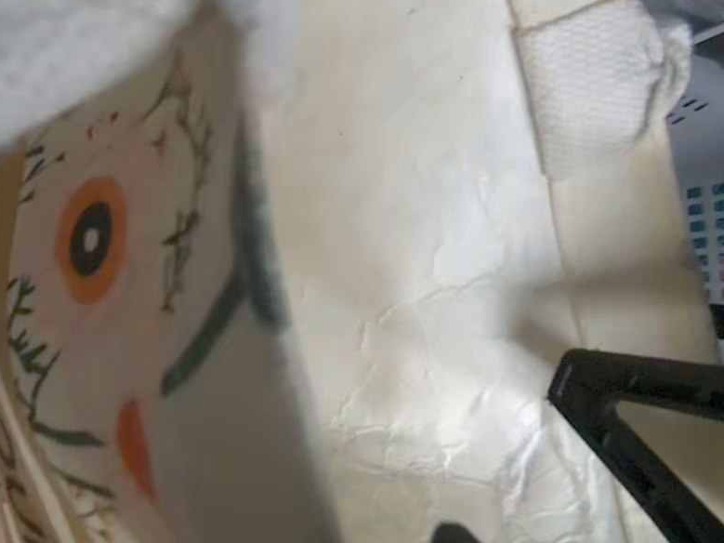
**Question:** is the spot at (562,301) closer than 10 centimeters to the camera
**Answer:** No.

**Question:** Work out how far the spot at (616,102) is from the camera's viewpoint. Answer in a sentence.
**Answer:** It's about 19.0 centimeters away.

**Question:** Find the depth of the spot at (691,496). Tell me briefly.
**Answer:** Close to 17.2 centimeters.

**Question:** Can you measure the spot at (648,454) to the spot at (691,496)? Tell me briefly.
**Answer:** 1.2 centimeters or so.

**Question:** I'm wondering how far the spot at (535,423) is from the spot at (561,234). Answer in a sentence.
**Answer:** It comes to 5.3 centimeters.

